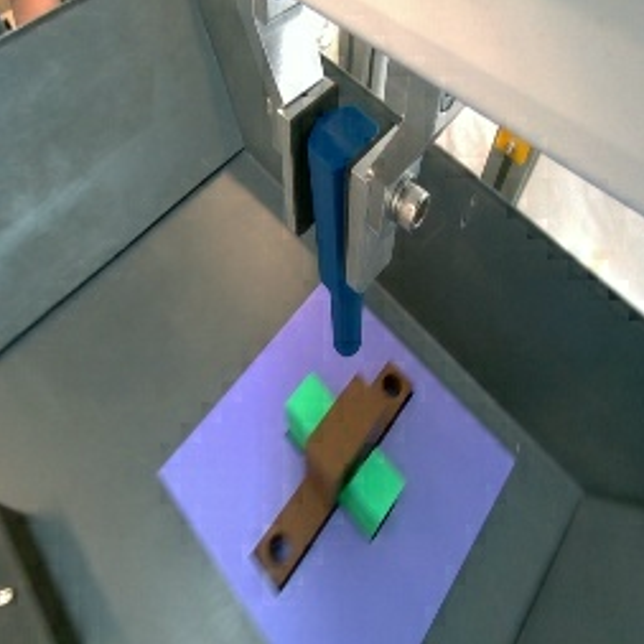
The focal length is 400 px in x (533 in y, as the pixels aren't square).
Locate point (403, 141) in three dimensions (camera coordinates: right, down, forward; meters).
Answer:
(0.023, -0.039, 0.114)

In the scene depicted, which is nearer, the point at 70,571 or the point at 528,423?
the point at 70,571

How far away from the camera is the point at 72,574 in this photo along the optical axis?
14.46 inches

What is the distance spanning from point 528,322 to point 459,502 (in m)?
0.149

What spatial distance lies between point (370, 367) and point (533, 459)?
19.2 centimetres

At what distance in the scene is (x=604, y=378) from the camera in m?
0.357

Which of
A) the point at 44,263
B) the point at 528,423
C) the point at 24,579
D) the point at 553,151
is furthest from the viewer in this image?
the point at 44,263

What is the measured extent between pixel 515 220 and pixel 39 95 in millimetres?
528

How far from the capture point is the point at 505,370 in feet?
1.387

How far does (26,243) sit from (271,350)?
31.0 centimetres

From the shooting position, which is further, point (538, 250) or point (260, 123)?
point (260, 123)

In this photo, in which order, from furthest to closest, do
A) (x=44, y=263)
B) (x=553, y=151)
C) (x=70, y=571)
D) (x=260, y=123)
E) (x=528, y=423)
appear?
(x=260, y=123) > (x=44, y=263) > (x=528, y=423) > (x=70, y=571) > (x=553, y=151)

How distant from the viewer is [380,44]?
83 millimetres

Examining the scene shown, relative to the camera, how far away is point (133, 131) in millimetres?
505

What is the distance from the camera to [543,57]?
0.062 meters

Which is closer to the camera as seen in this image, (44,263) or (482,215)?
(482,215)

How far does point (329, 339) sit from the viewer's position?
407 mm

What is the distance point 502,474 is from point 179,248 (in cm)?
42.0

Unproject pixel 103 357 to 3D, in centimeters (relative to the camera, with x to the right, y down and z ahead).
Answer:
(-25.3, 3.1, 45.2)

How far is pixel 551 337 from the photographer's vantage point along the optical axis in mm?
378

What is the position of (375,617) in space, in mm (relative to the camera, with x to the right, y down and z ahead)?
(42, 176, 314)

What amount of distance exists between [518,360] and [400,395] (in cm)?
13.3

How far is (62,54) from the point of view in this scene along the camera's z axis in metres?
0.461
